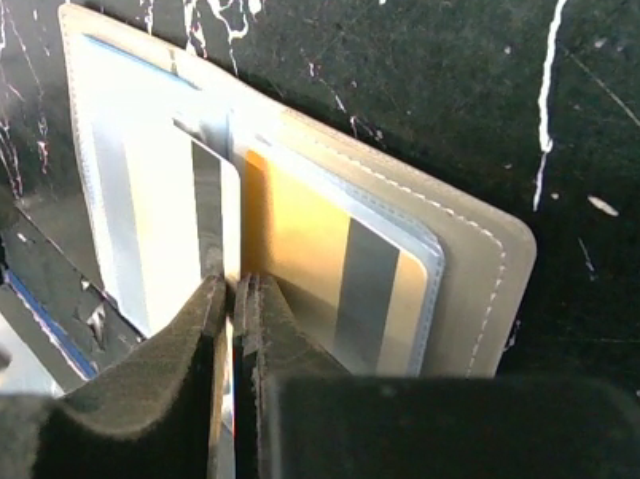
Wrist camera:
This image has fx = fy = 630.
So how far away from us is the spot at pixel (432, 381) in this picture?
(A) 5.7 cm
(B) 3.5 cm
(B) 3.5 cm

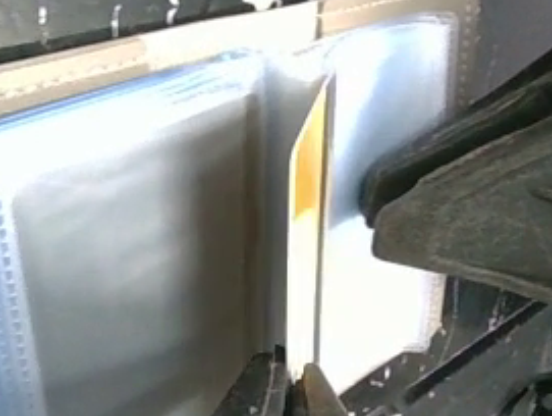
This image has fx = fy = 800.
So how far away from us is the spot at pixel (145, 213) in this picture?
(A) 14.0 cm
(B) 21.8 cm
(A) 14.0 cm

